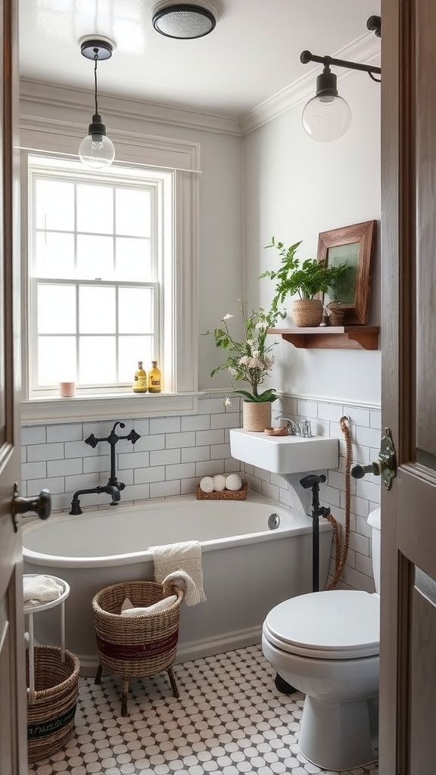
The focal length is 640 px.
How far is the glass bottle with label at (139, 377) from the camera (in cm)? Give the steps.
Endpoints: (140, 361), (139, 393)
Actual span ≈ 18.8 cm
Apparent span = √((140 − 139)² + (393 − 361)²) = 32 px
Distance = focal length × actual span / apparent span = 640 × 18.8 / 32 = 376.0 cm
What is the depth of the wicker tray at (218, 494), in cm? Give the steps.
Endpoints: (195, 491), (247, 491)
Actual span ≈ 30.8 cm
Apparent span = 247 − 195 = 52 px
Distance = focal length × actual span / apparent span = 640 × 30.8 / 52 = 379.1 cm
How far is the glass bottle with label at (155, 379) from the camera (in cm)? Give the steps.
Endpoints: (154, 360), (154, 393)
Actual span ≈ 19.3 cm
Apparent span = 393 − 360 = 33 px
Distance = focal length × actual span / apparent span = 640 × 19.3 / 33 = 374.3 cm
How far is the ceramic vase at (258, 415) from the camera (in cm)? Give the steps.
Endpoints: (257, 402), (257, 432)
Actual span ≈ 16.5 cm
Apparent span = 432 − 402 = 30 px
Distance = focal length × actual span / apparent span = 640 × 16.5 / 30 = 352.0 cm
